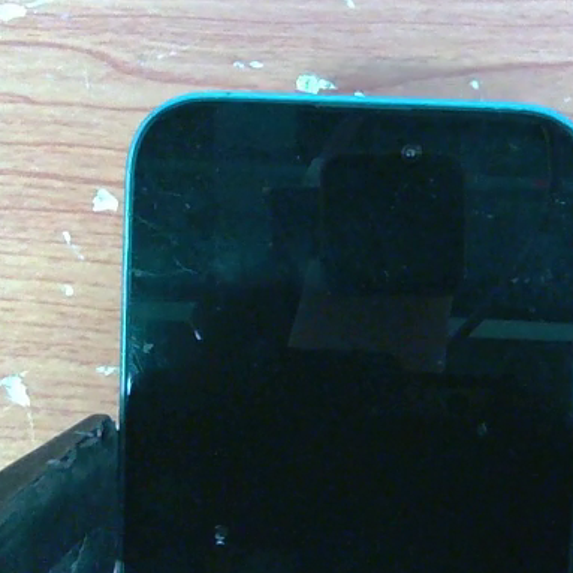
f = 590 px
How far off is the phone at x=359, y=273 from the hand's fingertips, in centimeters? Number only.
3.1
